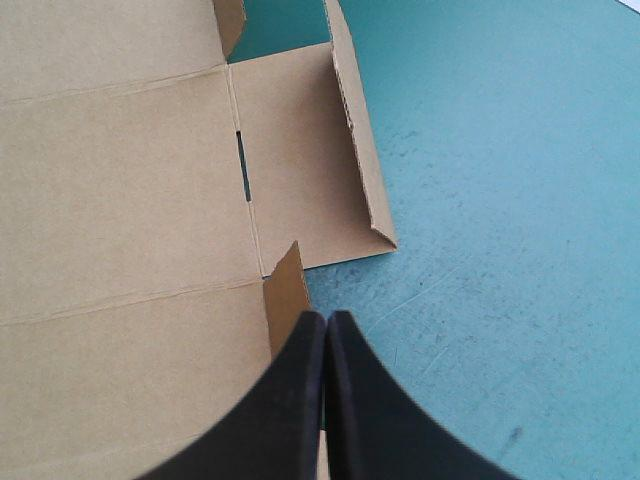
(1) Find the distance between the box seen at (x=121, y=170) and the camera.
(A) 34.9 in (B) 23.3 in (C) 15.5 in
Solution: (C)
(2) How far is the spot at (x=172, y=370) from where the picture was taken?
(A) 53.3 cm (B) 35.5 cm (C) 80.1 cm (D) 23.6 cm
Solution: (B)
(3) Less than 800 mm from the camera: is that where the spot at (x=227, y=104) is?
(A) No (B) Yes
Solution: (B)
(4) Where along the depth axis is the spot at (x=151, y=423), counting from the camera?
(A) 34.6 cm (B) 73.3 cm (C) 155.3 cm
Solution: (A)
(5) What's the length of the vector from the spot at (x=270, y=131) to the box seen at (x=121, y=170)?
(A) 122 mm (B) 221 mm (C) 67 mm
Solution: (A)
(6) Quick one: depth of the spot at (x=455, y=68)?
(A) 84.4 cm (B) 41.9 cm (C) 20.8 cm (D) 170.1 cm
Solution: (B)
